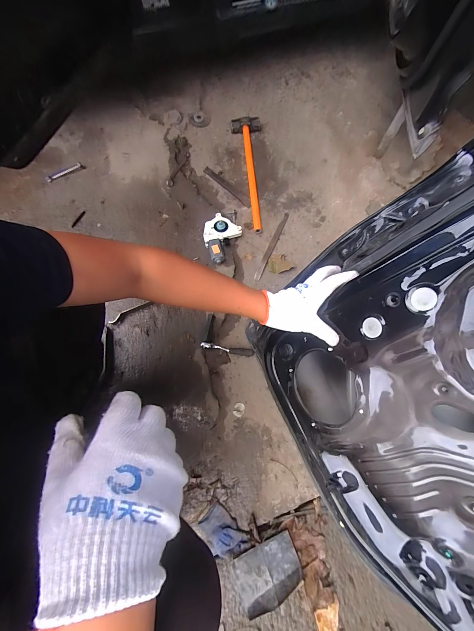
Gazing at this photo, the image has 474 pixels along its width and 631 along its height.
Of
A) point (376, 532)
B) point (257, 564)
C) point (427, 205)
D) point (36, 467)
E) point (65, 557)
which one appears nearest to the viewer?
point (65, 557)

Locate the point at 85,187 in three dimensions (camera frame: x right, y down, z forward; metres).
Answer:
(-0.518, -0.439, 0.926)

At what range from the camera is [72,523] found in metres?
0.17

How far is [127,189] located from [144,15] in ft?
1.40

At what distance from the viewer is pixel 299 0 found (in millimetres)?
681

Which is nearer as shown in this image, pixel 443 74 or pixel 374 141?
pixel 443 74

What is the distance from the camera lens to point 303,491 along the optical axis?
2.139 ft

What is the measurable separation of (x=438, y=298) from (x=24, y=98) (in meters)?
0.69

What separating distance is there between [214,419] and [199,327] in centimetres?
25.2

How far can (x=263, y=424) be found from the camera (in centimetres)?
70.5

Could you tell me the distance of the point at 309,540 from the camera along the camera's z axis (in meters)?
0.62

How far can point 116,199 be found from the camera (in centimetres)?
91.0

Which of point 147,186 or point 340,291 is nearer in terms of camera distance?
point 340,291

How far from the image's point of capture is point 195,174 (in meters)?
0.92

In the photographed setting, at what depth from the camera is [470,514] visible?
409mm

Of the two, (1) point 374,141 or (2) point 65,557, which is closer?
(2) point 65,557

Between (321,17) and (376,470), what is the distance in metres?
1.16

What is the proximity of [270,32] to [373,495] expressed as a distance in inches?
46.08

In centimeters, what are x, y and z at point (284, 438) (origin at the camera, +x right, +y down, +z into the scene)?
(12.3, 31.5, 69.3)

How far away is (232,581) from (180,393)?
0.42 meters

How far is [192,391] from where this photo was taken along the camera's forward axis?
71.9 cm

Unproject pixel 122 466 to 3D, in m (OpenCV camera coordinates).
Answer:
(-0.085, 0.112, 0.201)

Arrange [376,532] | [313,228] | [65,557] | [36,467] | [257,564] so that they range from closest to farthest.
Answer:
[65,557] < [36,467] < [376,532] < [257,564] < [313,228]
